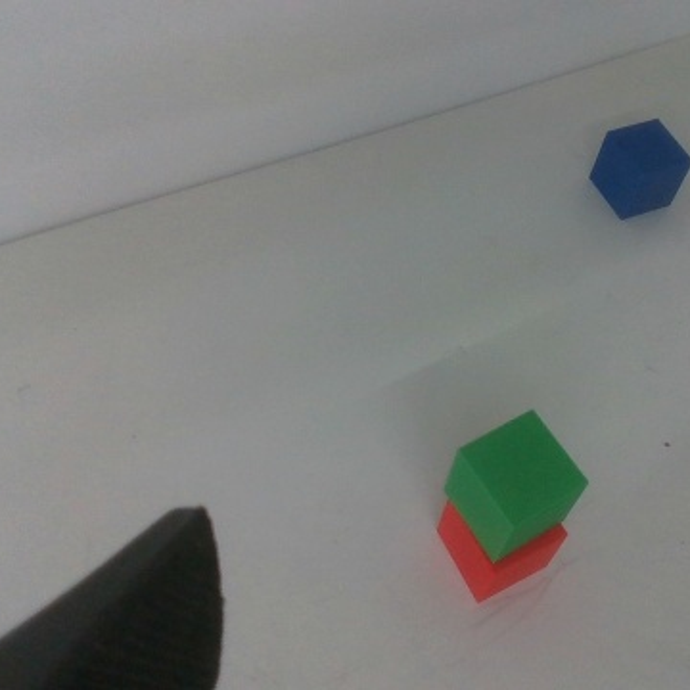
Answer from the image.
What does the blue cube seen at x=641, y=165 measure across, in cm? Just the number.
7.0
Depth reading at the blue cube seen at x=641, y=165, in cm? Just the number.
67.7
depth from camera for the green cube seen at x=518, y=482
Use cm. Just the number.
42.2
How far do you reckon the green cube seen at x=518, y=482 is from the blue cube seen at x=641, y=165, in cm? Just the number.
34.7
